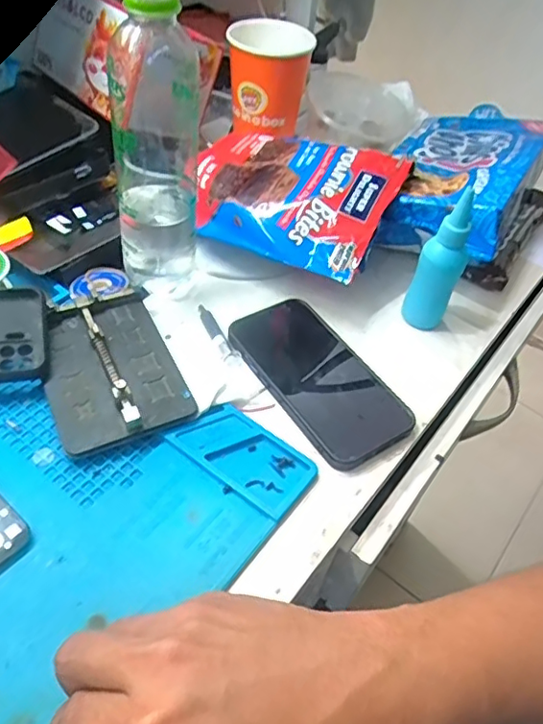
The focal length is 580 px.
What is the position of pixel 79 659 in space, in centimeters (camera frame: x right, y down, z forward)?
(-7.9, 12.1, 23.6)

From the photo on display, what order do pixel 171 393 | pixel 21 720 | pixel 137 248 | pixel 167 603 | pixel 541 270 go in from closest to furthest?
pixel 21 720 < pixel 167 603 < pixel 171 393 < pixel 137 248 < pixel 541 270

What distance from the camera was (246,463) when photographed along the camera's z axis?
15.06 inches

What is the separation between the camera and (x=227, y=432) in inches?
15.46

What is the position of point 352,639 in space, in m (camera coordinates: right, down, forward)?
(0.034, 0.116, 0.241)

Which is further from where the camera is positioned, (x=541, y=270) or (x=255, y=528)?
(x=541, y=270)

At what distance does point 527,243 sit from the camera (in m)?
0.580

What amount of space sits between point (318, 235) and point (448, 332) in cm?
13.8

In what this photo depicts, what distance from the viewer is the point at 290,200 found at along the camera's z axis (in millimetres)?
502

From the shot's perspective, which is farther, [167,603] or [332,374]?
[332,374]

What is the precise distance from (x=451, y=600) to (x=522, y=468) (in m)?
1.156

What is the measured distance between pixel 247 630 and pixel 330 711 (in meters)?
0.043

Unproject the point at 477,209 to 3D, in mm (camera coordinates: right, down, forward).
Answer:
(165, -122, 461)

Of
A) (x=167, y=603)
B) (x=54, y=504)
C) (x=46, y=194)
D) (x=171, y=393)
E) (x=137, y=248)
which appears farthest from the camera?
(x=46, y=194)

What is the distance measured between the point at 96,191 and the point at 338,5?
1022 millimetres

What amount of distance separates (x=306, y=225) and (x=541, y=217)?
0.280 m

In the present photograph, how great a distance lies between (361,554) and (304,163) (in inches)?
13.60

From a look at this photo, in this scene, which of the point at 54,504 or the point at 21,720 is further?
the point at 54,504

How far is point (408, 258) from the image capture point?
0.550 m

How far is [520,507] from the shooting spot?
4.254 ft

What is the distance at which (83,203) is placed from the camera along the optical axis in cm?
53.5

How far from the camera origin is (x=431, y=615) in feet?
0.883

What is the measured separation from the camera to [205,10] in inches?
34.05
